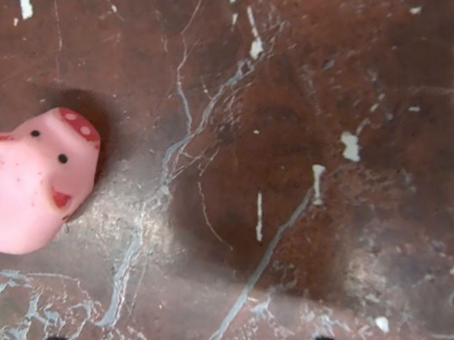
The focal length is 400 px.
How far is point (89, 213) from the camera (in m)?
0.147
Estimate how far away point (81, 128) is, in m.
0.130
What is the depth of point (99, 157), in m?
0.143
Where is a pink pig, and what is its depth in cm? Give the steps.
Location: (35, 186)
Endpoints: (32, 250), (40, 115)
Span in pixels = √((40 - 32)² + (250 - 115)²) = 135 px
Real span ≈ 4.1 cm
Depth = focal length · real span / span in pixels = 400 · 4.1 / 135 = 12.1 cm
